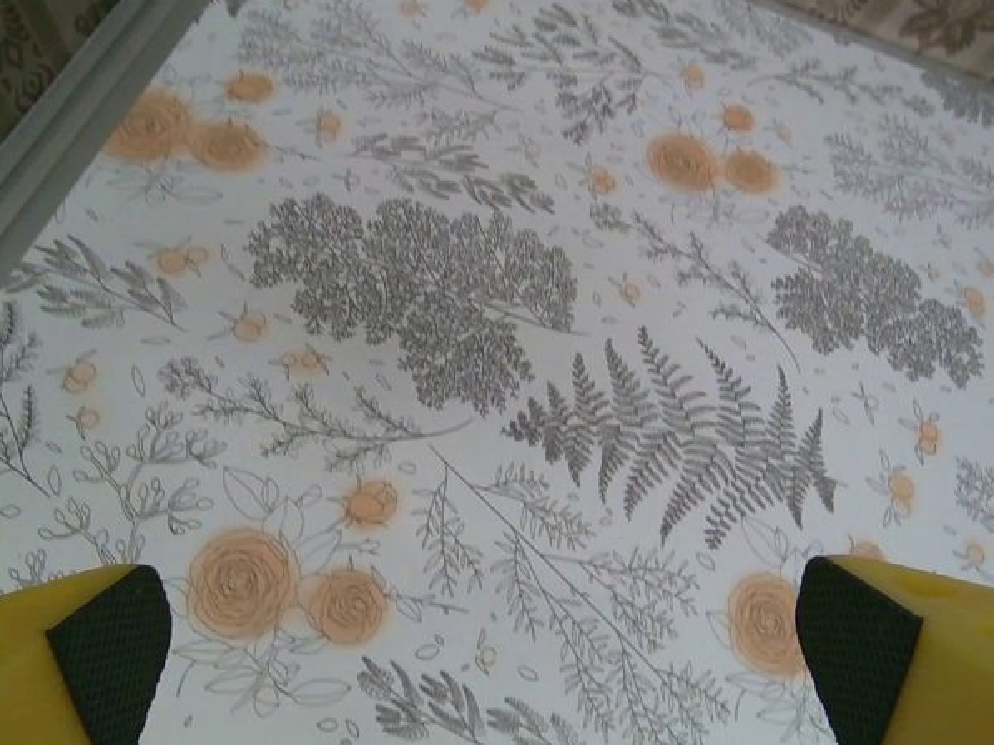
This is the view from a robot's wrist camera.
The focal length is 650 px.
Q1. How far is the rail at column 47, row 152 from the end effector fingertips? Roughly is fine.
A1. 32 cm.

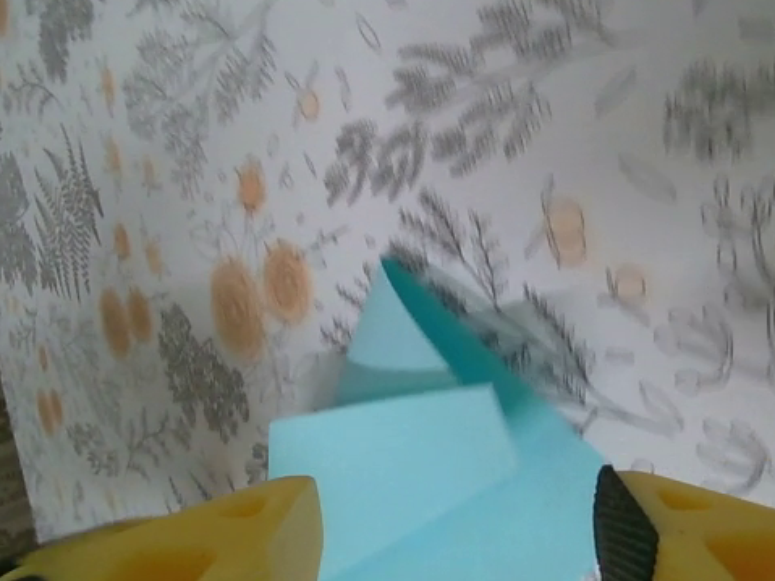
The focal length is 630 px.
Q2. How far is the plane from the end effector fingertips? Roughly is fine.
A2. 9 cm.

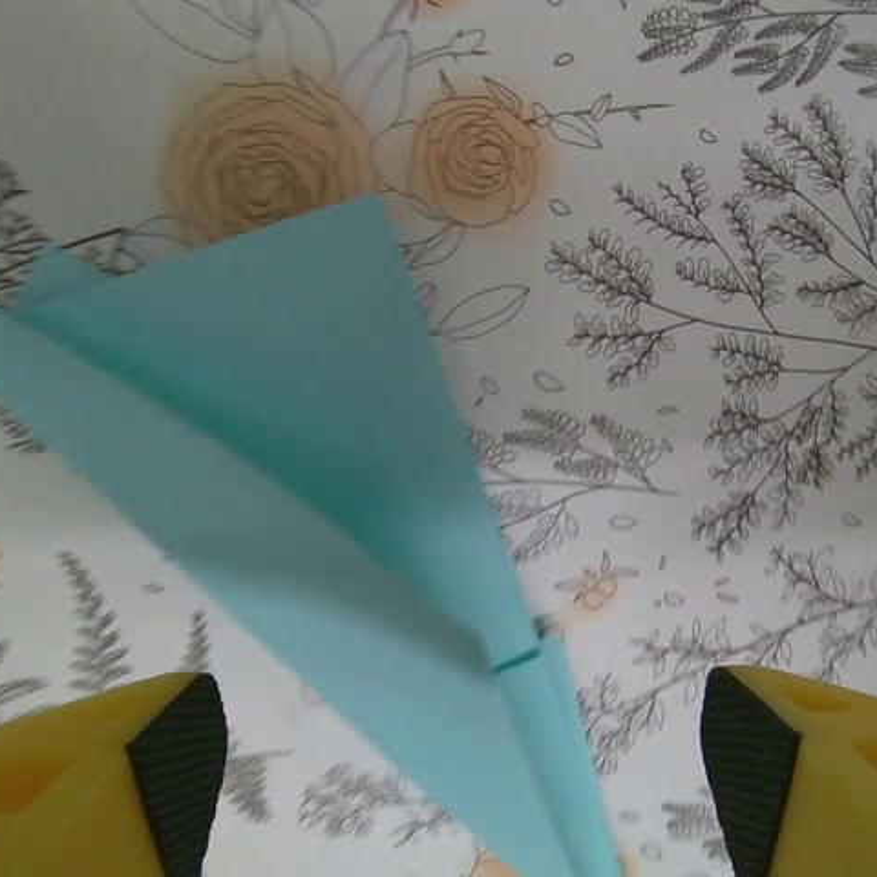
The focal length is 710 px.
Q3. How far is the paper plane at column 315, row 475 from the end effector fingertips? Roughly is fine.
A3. 6 cm.

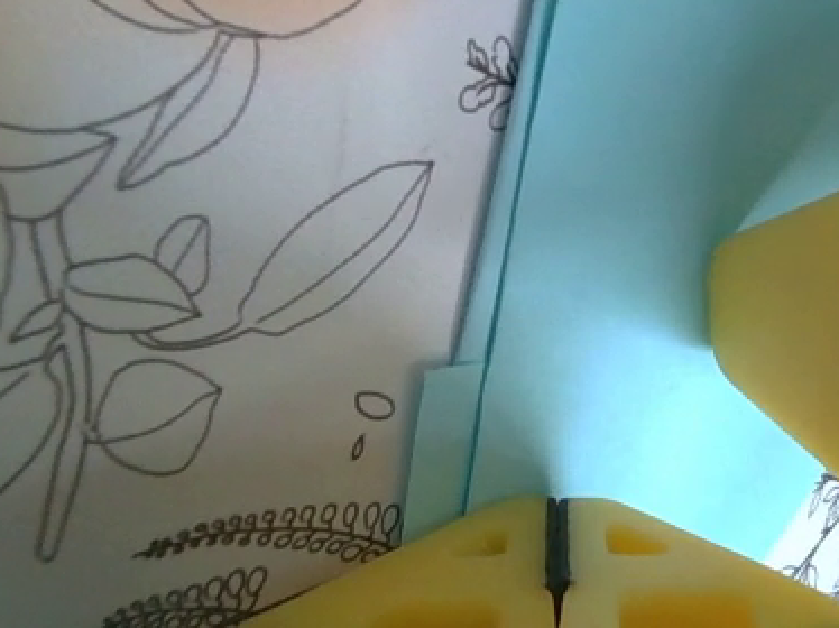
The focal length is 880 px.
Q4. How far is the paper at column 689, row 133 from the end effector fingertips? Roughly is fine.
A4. 5 cm.

